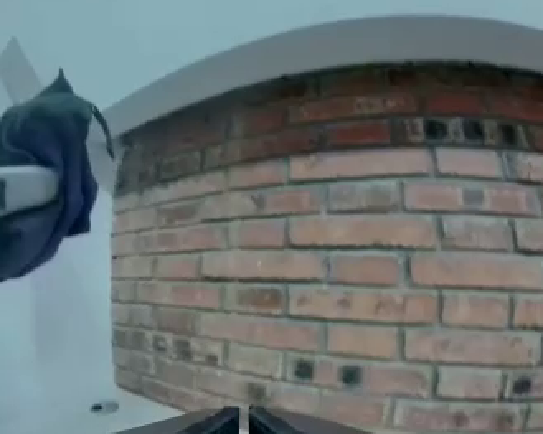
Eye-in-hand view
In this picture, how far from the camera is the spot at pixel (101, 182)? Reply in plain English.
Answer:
0.585 m.
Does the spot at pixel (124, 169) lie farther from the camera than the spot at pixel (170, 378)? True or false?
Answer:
true
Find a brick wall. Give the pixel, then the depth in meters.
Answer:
(448, 279), 0.328 m
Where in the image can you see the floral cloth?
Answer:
I can't see the floral cloth here.
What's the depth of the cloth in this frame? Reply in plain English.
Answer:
Roughly 0.131 m.
